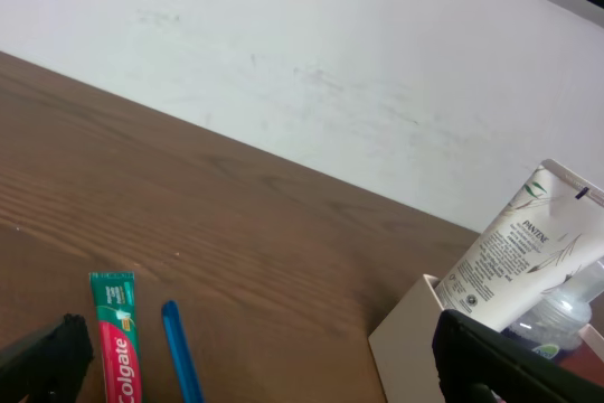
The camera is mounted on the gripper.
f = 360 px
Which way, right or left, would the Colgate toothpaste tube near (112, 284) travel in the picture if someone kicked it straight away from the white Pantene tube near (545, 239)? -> Left
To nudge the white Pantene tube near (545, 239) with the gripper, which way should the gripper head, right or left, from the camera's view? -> Right
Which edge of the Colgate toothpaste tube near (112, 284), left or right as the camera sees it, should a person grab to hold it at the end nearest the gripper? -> Right
